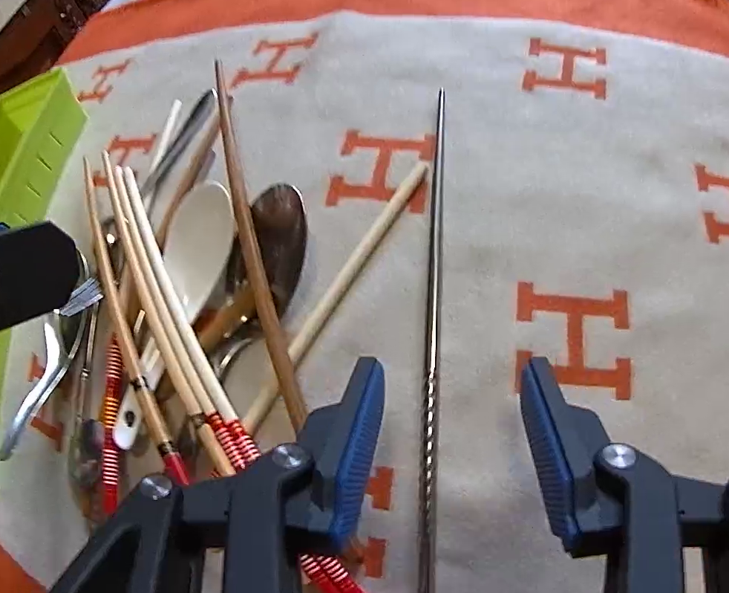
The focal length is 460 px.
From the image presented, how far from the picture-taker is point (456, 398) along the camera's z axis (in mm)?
162

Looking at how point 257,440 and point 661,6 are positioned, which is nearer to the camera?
point 257,440

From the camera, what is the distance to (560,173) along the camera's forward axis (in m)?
0.183

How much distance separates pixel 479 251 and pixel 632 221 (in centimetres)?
7.0

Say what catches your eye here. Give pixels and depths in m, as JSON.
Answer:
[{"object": "single metal chopstick", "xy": [436, 298], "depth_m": 0.176}]

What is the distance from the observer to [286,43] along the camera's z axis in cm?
25.5

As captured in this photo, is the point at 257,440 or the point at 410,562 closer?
the point at 410,562

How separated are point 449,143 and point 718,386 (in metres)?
0.161

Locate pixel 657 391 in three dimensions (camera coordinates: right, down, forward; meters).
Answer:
(0.108, 0.039, 0.143)

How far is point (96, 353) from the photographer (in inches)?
8.15

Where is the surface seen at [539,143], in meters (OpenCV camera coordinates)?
(0.080, -0.071, 0.191)

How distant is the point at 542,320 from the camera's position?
6.47 inches

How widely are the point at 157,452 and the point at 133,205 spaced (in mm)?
118

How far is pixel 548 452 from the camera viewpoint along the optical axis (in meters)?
0.086

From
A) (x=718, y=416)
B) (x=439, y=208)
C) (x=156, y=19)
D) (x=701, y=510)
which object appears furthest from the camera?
(x=156, y=19)

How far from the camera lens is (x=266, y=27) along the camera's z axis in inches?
10.56

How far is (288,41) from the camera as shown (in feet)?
0.840

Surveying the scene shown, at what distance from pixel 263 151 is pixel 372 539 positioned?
18.6 centimetres
